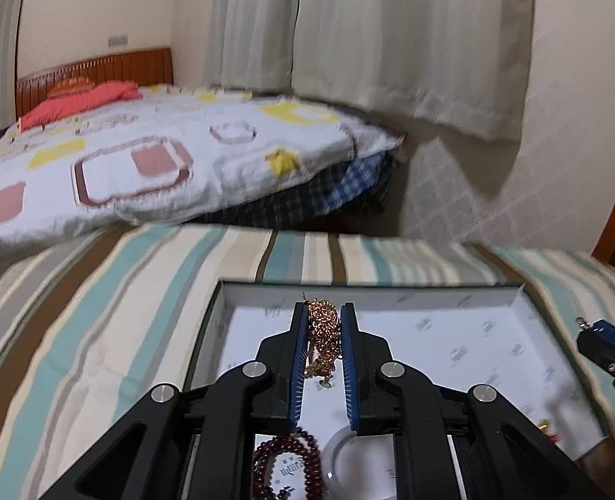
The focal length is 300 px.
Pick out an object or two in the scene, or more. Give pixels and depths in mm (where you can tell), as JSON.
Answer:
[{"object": "white-lined box", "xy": [446, 343], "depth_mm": 250}, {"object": "dark red bead bracelet", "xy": [284, 483]}, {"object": "white bangle", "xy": [364, 469]}, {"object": "gold chain necklace", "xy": [323, 334]}]

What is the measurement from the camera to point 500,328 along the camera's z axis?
26.2 cm

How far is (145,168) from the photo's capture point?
517mm

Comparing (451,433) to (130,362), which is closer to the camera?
(451,433)

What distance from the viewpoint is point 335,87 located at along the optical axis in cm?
89.8

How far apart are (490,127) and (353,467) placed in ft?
2.486

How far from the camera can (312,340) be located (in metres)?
0.119

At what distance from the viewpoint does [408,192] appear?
96.4 centimetres

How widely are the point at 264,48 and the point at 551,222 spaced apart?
3.918 feet

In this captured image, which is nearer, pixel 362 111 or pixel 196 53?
pixel 362 111

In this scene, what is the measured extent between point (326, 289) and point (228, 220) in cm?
39.4

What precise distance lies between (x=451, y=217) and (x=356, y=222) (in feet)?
1.319

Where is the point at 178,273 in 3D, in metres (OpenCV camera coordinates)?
(-0.145, 0.027, 0.313)

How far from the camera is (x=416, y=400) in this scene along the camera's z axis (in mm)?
60

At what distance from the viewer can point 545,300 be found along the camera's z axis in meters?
0.285

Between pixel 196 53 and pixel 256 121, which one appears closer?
pixel 256 121

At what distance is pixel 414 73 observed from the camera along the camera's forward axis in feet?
2.343

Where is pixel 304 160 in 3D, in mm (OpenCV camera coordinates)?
(-9, -211, 680)
